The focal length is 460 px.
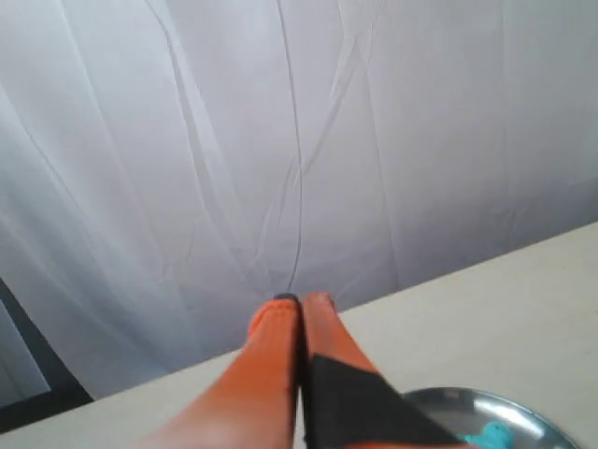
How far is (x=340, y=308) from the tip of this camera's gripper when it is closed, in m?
0.836

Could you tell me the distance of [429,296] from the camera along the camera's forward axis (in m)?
0.752

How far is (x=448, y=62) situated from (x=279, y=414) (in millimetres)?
814

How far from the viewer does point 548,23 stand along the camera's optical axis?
0.810 meters

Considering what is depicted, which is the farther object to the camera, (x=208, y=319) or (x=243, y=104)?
(x=208, y=319)

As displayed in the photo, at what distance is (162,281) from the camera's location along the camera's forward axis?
79.6 cm

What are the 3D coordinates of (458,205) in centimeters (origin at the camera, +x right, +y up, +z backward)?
(31.7, -0.3, -91.0)

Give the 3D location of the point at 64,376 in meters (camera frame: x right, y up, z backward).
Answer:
(-0.501, -0.371, -0.999)

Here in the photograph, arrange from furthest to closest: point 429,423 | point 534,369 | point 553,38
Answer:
point 553,38 → point 534,369 → point 429,423

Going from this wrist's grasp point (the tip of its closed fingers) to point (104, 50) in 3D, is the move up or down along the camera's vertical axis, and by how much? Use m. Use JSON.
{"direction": "up", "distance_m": 0.241}

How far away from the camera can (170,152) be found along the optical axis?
2.345 ft

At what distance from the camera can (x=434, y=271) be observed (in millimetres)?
953

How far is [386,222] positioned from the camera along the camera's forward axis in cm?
87.7

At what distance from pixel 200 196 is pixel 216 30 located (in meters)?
0.260

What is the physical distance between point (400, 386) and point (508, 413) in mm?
129

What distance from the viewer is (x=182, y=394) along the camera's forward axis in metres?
0.653

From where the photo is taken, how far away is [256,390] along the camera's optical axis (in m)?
0.074

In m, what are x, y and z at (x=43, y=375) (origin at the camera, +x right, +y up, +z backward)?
(-0.561, -0.379, -1.028)

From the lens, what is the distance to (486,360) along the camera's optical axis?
61.1cm

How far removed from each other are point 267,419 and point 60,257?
30.96 inches

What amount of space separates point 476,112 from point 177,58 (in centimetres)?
53.2

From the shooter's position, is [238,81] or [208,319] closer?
[238,81]

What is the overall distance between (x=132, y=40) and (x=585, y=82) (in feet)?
2.641

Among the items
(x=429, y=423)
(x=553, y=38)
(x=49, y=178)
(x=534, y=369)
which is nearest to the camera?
(x=429, y=423)

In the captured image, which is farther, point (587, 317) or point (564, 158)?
point (564, 158)

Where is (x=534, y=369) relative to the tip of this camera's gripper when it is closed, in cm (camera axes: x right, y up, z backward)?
(29.7, -17.6, -46.4)

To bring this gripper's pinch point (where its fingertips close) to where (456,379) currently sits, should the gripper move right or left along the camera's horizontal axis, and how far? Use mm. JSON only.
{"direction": "right", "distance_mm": 201}
